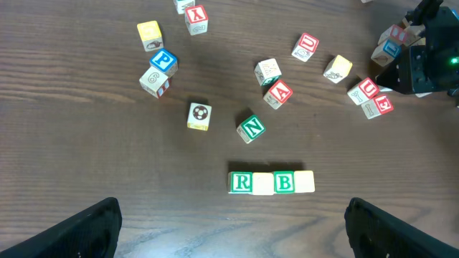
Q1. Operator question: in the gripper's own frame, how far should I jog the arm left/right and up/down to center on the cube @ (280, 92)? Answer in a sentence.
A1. To line the gripper up with the cube @ (280, 92) in its own frame, it should move 7.5 centimeters right and 3.5 centimeters down.

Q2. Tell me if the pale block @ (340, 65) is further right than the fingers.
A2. Yep.

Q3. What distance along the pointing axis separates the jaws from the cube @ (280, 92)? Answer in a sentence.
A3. Ignoring sideways offset, the cube @ (280, 92) is ahead of the fingertips along the gripper's axis by 27.5 centimeters.

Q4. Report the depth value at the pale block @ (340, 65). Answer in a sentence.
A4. From the viewpoint of this photo, the pale block @ (340, 65) is 38.7 centimeters away.

